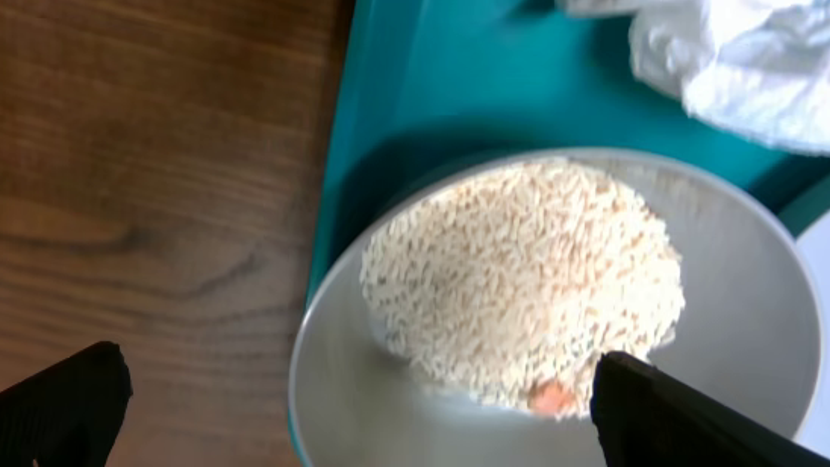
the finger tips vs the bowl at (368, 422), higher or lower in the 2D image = higher
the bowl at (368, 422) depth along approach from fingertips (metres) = 0.027
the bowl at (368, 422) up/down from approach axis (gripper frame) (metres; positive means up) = -0.048
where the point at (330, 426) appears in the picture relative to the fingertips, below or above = below
